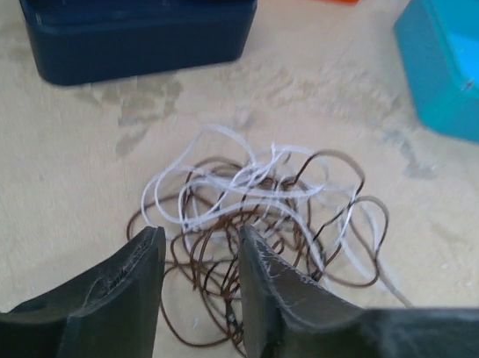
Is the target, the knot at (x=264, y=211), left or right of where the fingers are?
right
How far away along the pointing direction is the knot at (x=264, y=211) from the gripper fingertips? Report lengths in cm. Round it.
8 cm
